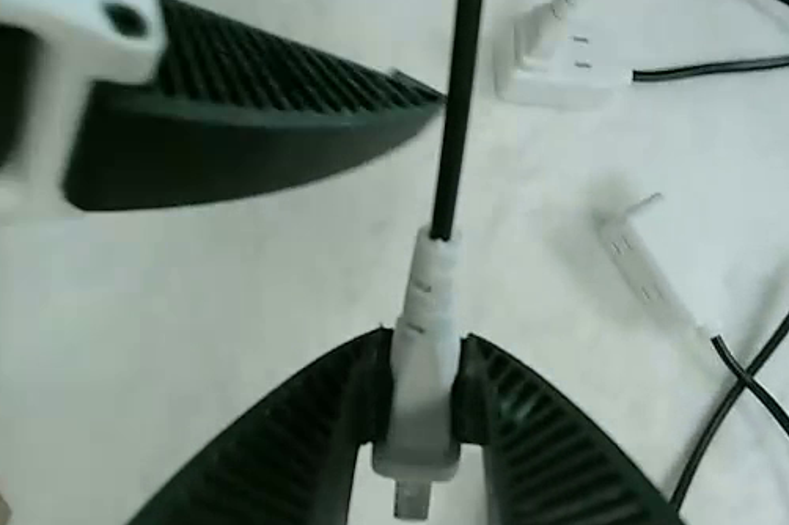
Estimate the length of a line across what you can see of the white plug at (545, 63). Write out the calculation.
Real size ~ 5.0 cm
Endpoints: (498, 91), (595, 36)
Size in the image = sqrt((595 - 498)**2 + (91 - 36)**2) = 112 px
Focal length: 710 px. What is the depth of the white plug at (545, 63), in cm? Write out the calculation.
Distance from the camera = focal length * real size / size in the image = 710 * 5.0 / 112 = 31.7 cm
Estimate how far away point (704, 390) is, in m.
0.28
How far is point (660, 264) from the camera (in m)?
0.29
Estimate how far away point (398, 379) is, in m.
0.13
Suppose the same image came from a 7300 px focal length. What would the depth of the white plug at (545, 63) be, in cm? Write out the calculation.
Distance from the camera = focal length * real size / size in the image = 7300 * 5.0 / 112 = 325.9 cm
